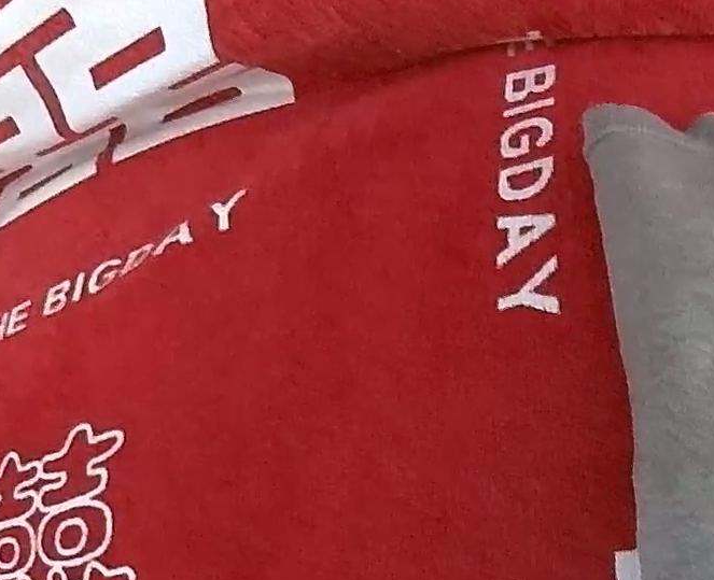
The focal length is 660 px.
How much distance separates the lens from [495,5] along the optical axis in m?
0.370

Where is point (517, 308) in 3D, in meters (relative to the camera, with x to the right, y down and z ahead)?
(0.081, 0.009, 0.331)

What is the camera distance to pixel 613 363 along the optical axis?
29.4 centimetres

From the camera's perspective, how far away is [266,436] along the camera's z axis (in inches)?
14.52

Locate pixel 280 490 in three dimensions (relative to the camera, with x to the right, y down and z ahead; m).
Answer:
(-0.044, 0.106, 0.353)

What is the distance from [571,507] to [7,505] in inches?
15.53

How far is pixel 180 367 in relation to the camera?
0.410 metres

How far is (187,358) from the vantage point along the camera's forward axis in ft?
1.347

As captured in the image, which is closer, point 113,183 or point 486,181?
point 486,181

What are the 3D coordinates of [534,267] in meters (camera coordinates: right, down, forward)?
(0.091, -0.013, 0.337)

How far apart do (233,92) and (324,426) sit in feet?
0.964

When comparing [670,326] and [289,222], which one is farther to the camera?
[289,222]

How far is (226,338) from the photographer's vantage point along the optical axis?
0.406m

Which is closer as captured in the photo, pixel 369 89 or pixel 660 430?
pixel 660 430

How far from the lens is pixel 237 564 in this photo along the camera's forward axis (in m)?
0.347

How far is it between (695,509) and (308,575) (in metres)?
0.203

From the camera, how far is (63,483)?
41.1cm

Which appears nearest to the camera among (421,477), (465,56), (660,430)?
(660,430)

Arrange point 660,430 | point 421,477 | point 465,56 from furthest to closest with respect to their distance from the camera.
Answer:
point 465,56 → point 421,477 → point 660,430

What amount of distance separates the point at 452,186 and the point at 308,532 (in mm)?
210

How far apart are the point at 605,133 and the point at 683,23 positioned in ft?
0.415

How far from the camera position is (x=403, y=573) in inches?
11.95

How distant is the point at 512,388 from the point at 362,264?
12.2cm
